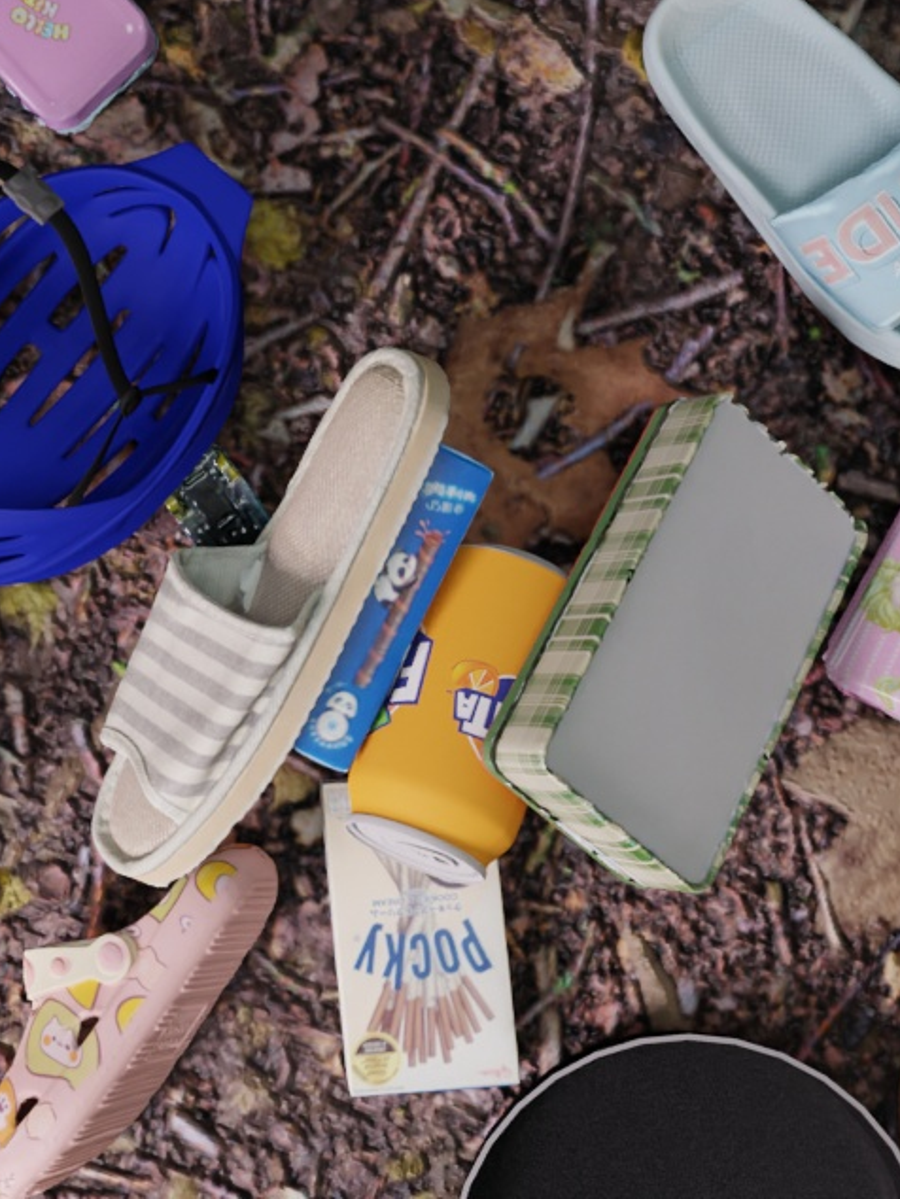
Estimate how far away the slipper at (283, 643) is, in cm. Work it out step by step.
Edges: (378, 348), (124, 877)
Physical size across the line of sight ≈ 26.5 cm
Size in pixels = sqrt((378 - 124)^2 + (877 - 348)^2) = 587 px
Focal length ≈ 1730 px
Distance from the camera = focal length * physical size / size in pixels = 1730 * 26.5 / 587 = 78.1 cm
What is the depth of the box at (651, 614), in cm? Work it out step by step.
Edges: (783, 444), (575, 844)
Physical size across the line of sight ≈ 20.1 cm
Size in pixels = sqrt((783 - 575)^2 + (844 - 444)^2) = 451 px
Distance from the camera = focal length * physical size / size in pixels = 1730 * 20.1 / 451 = 77.1 cm
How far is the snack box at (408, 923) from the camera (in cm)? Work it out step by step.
Edges: (340, 782), (368, 1096)
Physical size across the line of sight ≈ 15.1 cm
Size in pixels = sqrt((368 - 340)^2 + (1096 - 782)^2) = 315 px
Distance from the camera = focal length * physical size / size in pixels = 1730 * 15.1 / 315 = 82.9 cm
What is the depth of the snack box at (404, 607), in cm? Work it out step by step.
Edges: (469, 456), (320, 767)
Physical size across the line of sight ≈ 16.0 cm
Size in pixels = sqrt((469 - 320)^2 + (767 - 456)^2) = 345 px
Distance from the camera = focal length * physical size / size in pixels = 1730 * 16.0 / 345 = 80.2 cm
